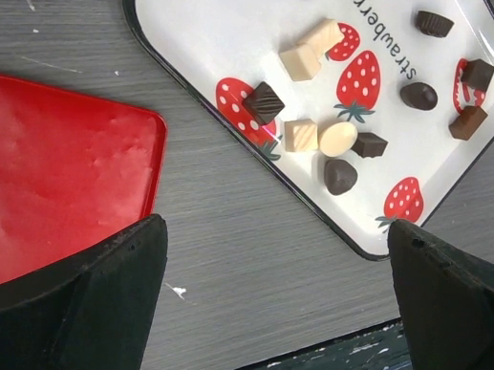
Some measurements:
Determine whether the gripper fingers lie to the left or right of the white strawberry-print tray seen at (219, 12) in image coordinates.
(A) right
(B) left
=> (A)
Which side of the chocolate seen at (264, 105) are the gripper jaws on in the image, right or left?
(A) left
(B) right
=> (B)
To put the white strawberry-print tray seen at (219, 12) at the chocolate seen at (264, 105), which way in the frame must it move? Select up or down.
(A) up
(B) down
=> (B)
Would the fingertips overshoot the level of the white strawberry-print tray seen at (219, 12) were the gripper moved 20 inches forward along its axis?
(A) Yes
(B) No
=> (A)
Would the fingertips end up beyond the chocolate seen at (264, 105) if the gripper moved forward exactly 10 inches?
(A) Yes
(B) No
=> (A)
